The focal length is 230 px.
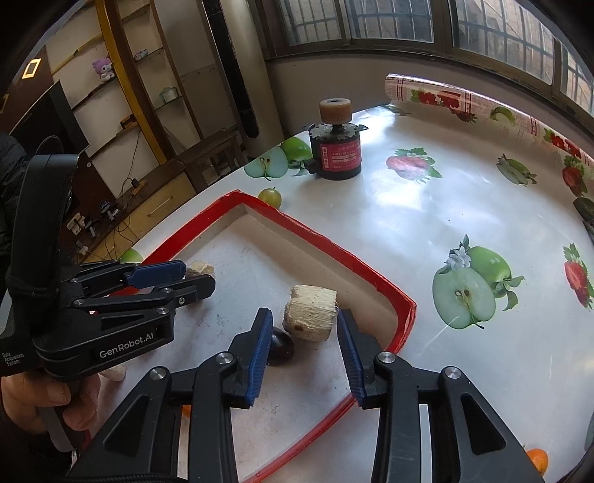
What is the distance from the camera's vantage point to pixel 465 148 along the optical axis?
0.873ft

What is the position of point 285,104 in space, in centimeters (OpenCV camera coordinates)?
(-15.0, -131.4, 167.6)

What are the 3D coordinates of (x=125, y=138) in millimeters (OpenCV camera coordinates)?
(-1411, -938, 1224)

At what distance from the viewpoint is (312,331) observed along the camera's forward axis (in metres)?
0.123

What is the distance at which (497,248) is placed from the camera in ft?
0.522

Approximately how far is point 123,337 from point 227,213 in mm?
175

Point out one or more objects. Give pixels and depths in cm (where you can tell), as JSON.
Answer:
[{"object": "orange", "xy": [538, 458]}, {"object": "fruit-print tablecloth", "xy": [408, 230], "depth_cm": 19.2}, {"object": "small green fruit", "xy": [270, 196], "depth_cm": 22.5}, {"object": "bigger beige chunk", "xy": [311, 317], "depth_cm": 12.4}]

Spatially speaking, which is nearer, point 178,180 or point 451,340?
point 451,340

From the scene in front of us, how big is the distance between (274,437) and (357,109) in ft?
5.317

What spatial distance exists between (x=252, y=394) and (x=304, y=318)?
62 millimetres

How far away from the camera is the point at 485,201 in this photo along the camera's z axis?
19.5 centimetres

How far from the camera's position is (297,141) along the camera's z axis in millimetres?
283

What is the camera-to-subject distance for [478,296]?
14.0 cm

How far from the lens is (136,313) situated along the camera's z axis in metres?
0.093

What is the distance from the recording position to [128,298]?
0.103m

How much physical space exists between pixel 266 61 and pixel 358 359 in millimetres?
2115

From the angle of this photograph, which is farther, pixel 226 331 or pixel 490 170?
pixel 490 170

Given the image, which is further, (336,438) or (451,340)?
(451,340)
